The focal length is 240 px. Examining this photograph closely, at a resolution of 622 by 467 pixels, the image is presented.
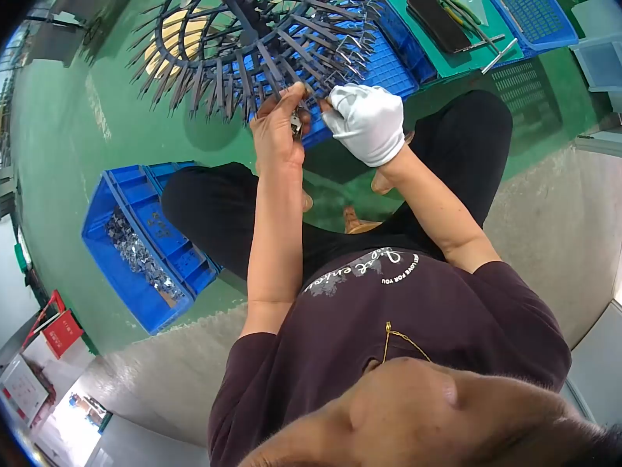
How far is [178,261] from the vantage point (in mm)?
535

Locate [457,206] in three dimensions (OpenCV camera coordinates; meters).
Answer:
(0.220, -0.040, 0.310)

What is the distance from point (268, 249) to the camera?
326 mm

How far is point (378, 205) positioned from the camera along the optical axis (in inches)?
31.37

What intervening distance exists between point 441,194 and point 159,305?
83.6 cm

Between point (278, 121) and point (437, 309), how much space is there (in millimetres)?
267

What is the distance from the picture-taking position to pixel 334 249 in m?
0.439

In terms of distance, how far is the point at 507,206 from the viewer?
0.732m

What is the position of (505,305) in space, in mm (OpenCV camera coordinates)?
(188, 73, 168)

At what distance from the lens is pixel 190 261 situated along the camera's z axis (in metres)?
0.561

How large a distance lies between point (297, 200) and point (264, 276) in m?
0.118

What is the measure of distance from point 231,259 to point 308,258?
0.268 metres

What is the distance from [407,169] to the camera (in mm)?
300

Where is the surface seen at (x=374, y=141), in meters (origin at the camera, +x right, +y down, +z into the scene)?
(0.075, -0.110, 0.266)

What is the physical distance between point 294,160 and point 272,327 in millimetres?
206

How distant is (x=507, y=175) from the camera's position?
70.3cm

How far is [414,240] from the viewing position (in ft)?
1.306

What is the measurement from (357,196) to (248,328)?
61.1 cm
